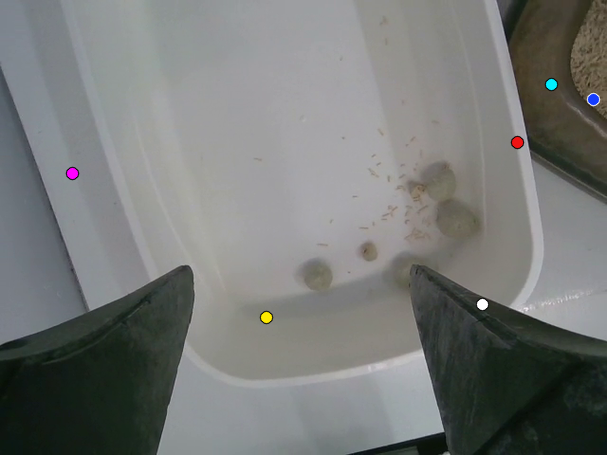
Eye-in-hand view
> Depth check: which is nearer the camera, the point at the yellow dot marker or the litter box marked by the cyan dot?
The litter box marked by the cyan dot
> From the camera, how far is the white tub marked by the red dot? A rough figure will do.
Around 28 centimetres
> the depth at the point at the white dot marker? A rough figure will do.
Around 10 centimetres
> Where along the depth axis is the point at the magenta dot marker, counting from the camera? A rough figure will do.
Around 41 centimetres
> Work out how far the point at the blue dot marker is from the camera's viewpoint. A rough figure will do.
Around 34 centimetres
